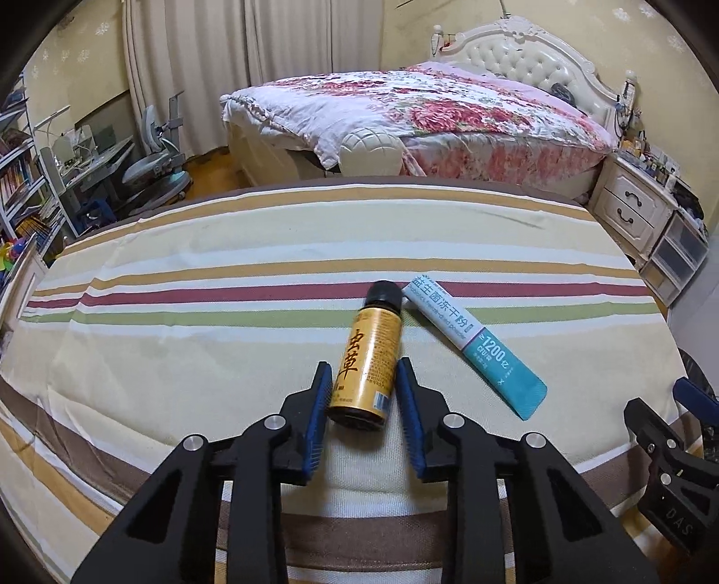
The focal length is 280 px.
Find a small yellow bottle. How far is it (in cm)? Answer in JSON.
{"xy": [365, 378], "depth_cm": 10.4}
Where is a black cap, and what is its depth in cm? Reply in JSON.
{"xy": [383, 293], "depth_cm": 13.4}
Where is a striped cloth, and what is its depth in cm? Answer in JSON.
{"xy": [175, 323], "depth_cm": 14.5}
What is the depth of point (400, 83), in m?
0.807
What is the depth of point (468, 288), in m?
0.159
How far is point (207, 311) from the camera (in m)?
0.151
